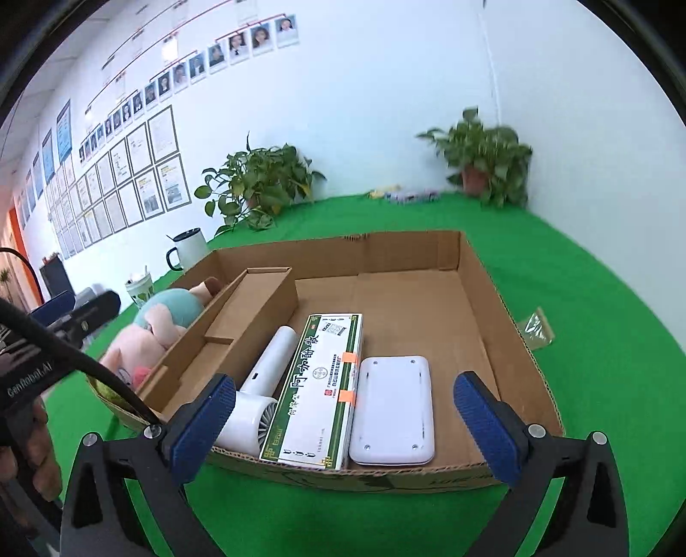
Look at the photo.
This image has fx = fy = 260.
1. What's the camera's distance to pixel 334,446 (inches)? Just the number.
6.5
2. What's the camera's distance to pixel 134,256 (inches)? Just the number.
59.6
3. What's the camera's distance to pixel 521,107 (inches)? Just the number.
23.6
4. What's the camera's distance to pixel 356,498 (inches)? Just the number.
6.2
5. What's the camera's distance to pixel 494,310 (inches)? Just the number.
9.5
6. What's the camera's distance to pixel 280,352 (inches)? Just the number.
10.4
